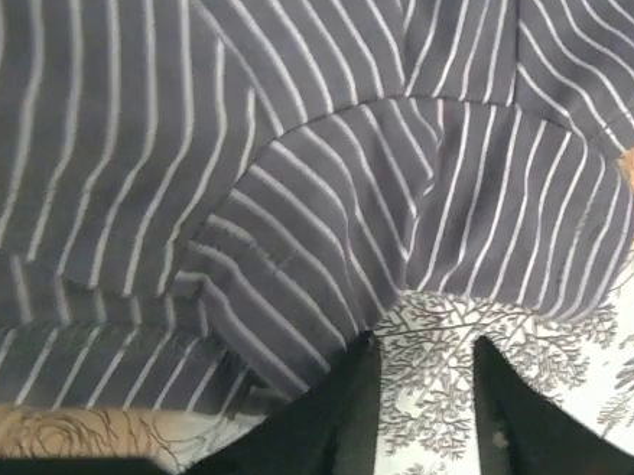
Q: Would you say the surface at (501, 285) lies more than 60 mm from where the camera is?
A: yes
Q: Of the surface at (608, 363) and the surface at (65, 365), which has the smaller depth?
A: the surface at (65, 365)
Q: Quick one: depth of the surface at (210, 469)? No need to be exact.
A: around 74 mm
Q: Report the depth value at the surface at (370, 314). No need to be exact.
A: around 146 mm
